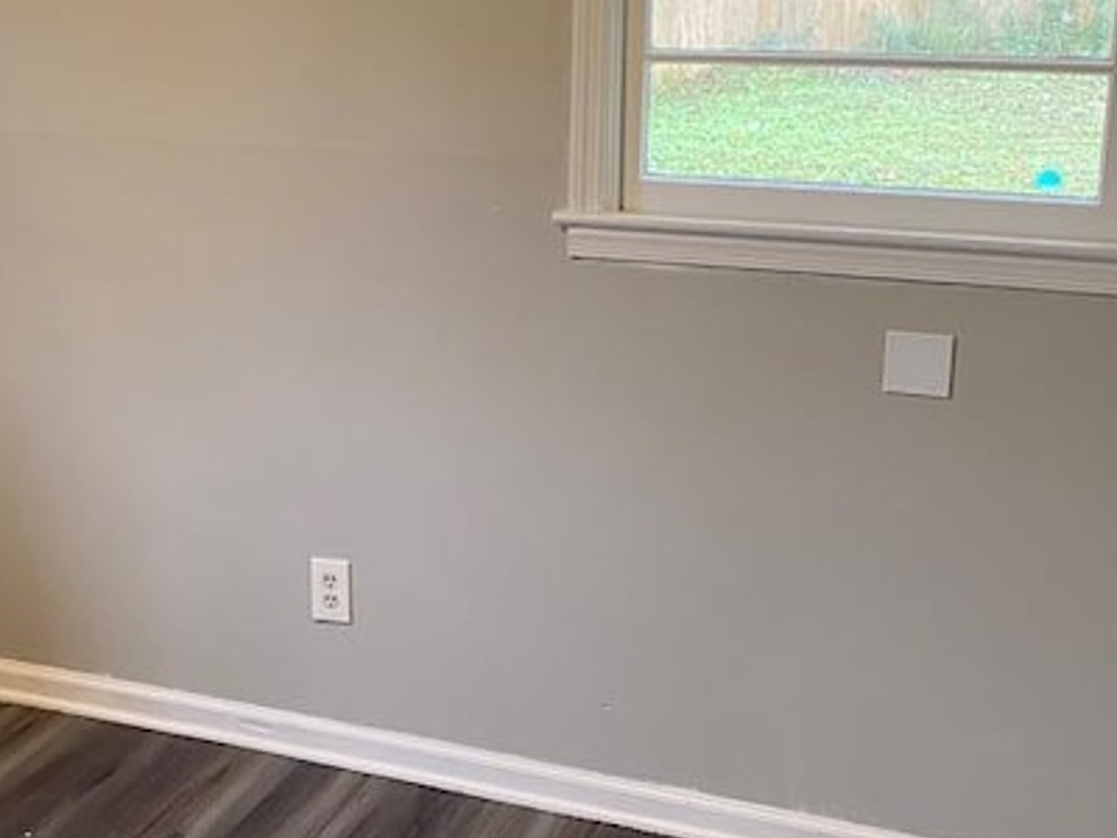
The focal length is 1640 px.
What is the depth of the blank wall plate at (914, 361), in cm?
261.3
